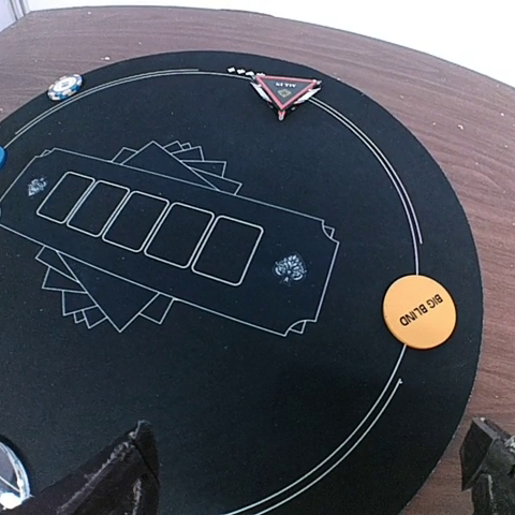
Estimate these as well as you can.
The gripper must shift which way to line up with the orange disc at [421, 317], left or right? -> Hmm, right.
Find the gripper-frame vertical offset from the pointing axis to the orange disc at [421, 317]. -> Shift 3.4 cm down.
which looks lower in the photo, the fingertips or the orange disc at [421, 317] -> The fingertips are lower in the photo.
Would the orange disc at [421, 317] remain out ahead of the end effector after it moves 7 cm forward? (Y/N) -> Y
